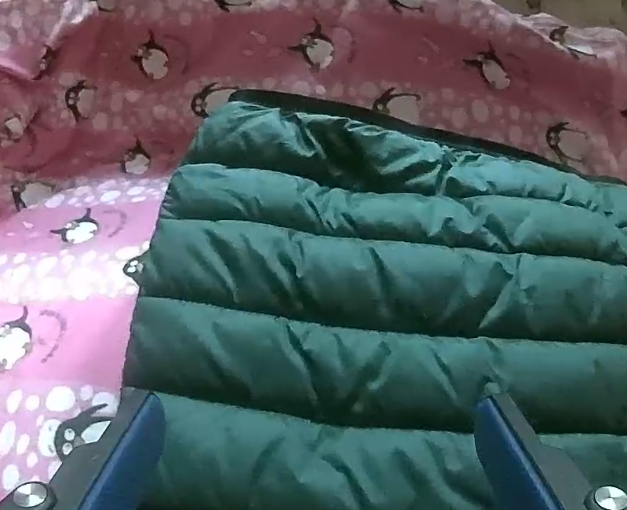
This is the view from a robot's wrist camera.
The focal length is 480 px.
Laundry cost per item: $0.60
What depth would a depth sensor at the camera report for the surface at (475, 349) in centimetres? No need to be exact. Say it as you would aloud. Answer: eighteen centimetres
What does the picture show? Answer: A shiny green quilted garment lies on a pink penguin-print sheet, with a gripper's two fingers in front of it.
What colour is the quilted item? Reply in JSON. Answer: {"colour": "dark green"}
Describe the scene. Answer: A dark green, quilted puffer garment with dark edging lies spread out on a pink and white fabric printed with cartoon penguins and pale dots. Two gripper fingers with blue inner surfaces reach in from the bottom corners of the view.
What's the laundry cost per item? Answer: $0.60 per item
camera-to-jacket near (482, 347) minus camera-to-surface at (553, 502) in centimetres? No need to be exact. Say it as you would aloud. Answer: eleven centimetres
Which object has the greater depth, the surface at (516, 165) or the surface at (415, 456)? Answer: the surface at (516, 165)
